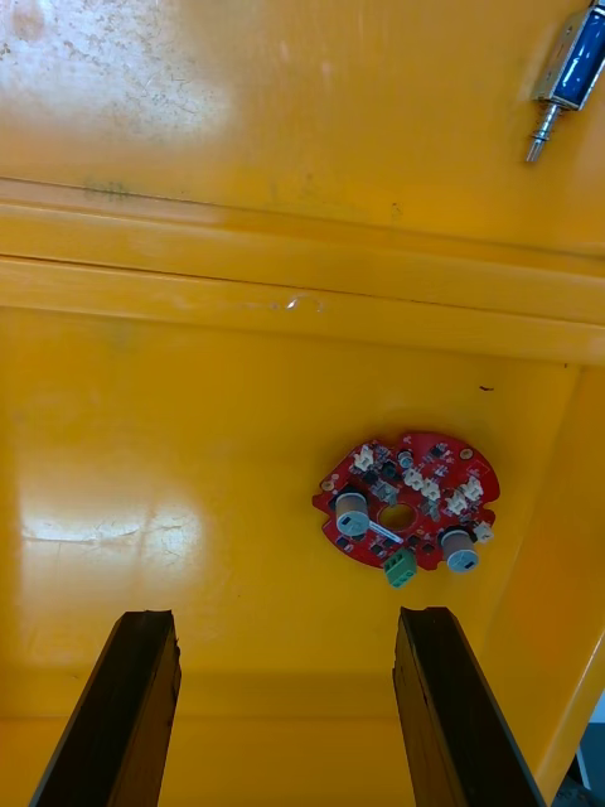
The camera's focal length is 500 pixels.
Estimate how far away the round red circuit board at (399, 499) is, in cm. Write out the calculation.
True size ≈ 8.6 cm
Edge pixels: (317, 495), (484, 504)
Size in pixels = sqrt((484 - 317)^2 + (504 - 495)^2) = 167 px
Depth = focal length * true size / size in pixels = 500 * 8.6 / 167 = 25.7 cm
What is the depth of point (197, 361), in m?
0.228
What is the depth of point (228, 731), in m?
0.313
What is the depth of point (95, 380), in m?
0.228
